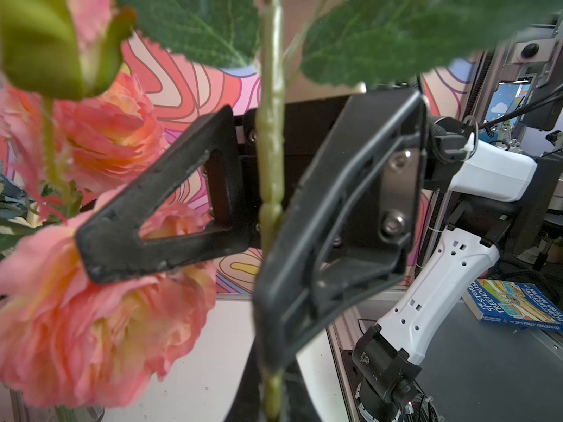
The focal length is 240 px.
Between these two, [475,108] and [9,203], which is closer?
[9,203]

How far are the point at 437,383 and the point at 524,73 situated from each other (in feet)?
2.022

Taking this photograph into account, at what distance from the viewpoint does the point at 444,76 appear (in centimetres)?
53.1

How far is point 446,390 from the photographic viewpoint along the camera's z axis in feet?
1.543

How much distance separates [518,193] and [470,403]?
0.375m

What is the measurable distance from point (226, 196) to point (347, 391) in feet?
1.605

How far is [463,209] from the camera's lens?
0.377m

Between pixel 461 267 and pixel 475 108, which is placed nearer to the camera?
pixel 461 267

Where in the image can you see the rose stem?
(269, 164)

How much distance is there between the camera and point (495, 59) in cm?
50.1

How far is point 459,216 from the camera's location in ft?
1.244

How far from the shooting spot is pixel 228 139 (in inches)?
4.07

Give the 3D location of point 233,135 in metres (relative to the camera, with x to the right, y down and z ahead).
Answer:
(-0.022, -0.032, 0.106)

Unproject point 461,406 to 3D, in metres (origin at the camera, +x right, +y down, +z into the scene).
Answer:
(0.322, 0.329, 0.448)

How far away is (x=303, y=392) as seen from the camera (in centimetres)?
6.6

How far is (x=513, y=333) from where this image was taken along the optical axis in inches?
23.83

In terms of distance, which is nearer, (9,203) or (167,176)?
(167,176)

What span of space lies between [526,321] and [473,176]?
1.911ft
